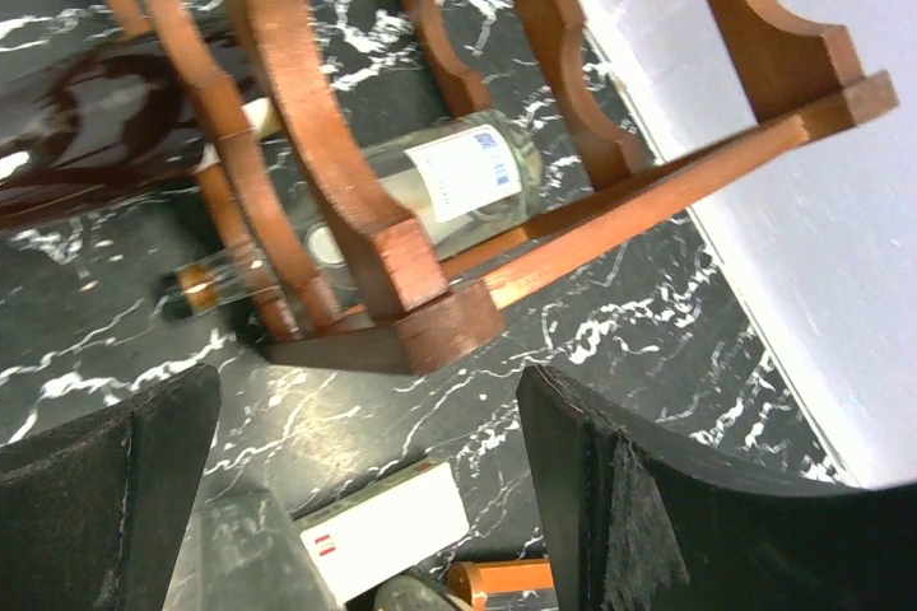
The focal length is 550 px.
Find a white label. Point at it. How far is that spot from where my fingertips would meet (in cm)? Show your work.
Where the fingertips would meet: pixel (370, 376), depth ≈ 14.9 cm
White label: pixel (464, 162), depth ≈ 35.4 cm
Ahead = object depth − fingertip depth = 35.4 − 14.9 = 20.5 cm
Right of the fingertips ≈ 4.9 cm
Down from the fingertips ≈ -11.3 cm
Straight-line distance = √(ahead² + right² + down²) = √(20.5² + 4.9² + (-11.3)²) = 23.9 cm
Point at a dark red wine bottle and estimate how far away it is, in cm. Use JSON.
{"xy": [63, 145], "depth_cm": 23.4}
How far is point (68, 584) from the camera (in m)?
0.078
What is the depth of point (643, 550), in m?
0.080
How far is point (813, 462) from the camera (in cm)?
57.2
